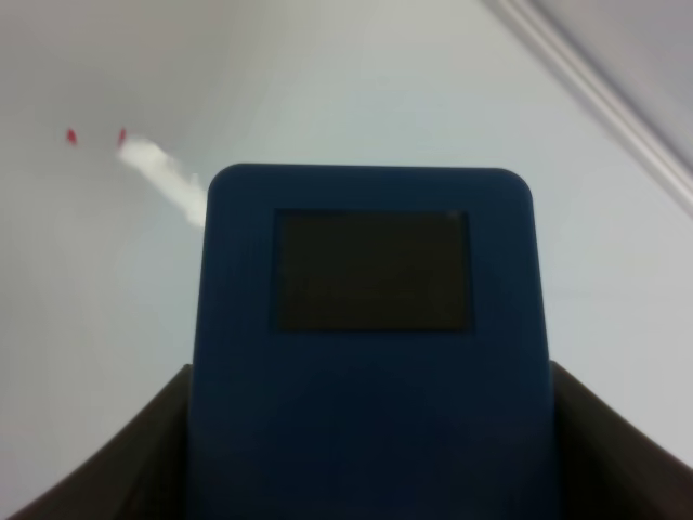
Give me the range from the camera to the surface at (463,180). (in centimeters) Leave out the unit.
10.4

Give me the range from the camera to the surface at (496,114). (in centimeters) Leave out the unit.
31.9

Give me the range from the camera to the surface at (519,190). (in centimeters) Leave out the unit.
10.4

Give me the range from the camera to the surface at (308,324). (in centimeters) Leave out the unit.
9.7

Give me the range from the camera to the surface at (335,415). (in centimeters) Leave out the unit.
9.3

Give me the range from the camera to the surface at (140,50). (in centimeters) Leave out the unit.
28.6

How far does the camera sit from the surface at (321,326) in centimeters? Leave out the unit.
9.7

